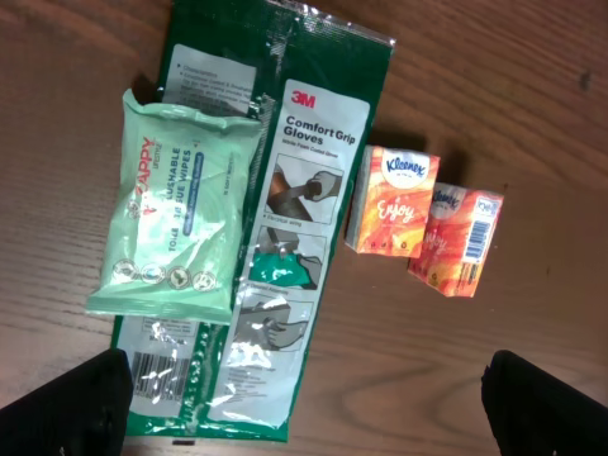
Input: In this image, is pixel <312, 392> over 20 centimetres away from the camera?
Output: Yes
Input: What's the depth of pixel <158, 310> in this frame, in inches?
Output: 9.8 inches
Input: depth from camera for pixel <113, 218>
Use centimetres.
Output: 23.0 centimetres
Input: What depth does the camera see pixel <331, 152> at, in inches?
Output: 10.6 inches
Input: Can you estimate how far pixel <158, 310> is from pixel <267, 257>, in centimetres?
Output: 7.5 centimetres
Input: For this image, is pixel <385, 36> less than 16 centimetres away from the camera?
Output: No
